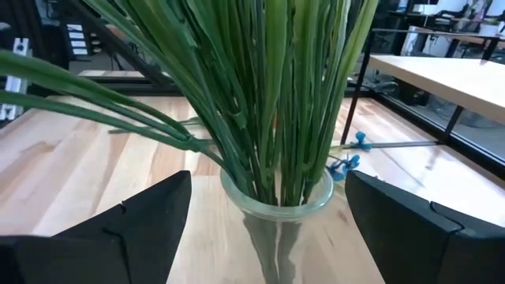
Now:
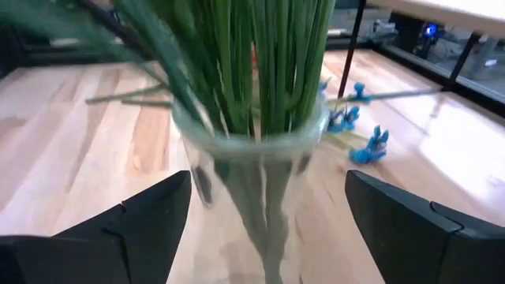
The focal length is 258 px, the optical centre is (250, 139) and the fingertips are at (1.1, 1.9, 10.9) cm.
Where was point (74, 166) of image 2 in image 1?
[97, 193]
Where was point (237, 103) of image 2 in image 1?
[265, 166]
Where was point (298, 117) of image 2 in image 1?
[311, 180]
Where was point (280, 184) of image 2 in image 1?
[292, 237]
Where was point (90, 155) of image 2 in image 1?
[112, 183]
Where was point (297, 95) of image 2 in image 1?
[312, 163]
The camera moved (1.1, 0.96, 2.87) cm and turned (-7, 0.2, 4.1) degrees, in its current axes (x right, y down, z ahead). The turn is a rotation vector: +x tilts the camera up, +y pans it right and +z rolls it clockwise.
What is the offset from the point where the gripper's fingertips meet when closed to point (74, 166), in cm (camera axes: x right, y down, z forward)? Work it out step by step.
Match in image 1: (97, 193)
Lens distortion: small
Corrected for the turn = (97, 193) rotated by (7, -0.2, -4.1) degrees = (102, 171)
Parallax in x = 102 - 74 = 28 px
Pixels from centre = 102 - 250 = -148 px
Depth = (focal length * move right - pixels from centre * move ahead) / parallax = (258 * 1.1 - (-148) * 2.87) / 28 = (283.8 - (-424.76)) / 28 = 708.56 / 28 = 25.3 cm
Right of the camera: about -17.5 cm
Down from the camera: about 2.7 cm
Offset = (right, down, depth) - fingertips = (-17.5, 2.7, 25.3) - (1.1, 1.9, 10.9) = (-18.6, 0.8, 14.4) cm
Would closing now pinch that exact spot? no
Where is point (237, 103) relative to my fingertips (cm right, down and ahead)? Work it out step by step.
Match in image 1: (265, 166)
Lens distortion: small
Corrected for the turn = (265, 166) rotated by (7, -0.2, -4.1) degrees = (265, 133)
Parallax in y = 133 - 103 = 30 px
Pixels from centre = 133 - 139 = -6 px
Depth = (focal length * move down - pixels from centre * move ahead) / parallax = (258 * 0.96 - (-6) * 2.87) / 30 = (247.68 - (-17.22)) / 30 = 264.9 / 30 = 8.8 cm
Right of the camera = (x - centre x) * depth / focal length = (237 - 250) * 8.8 / 258 = -0.4 cm
Down from the camera = (y - centre y) * depth / focal length = (103 - 139) * 8.8 / 258 = -1.2 cm
Offset = (right, down, depth) - fingertips = (-0.4, -1.2, 8.8) - (1.1, 1.9, 10.9) = (-1.5, -3.1, -2.1) cm
Would closing now pinch that exact spot? no
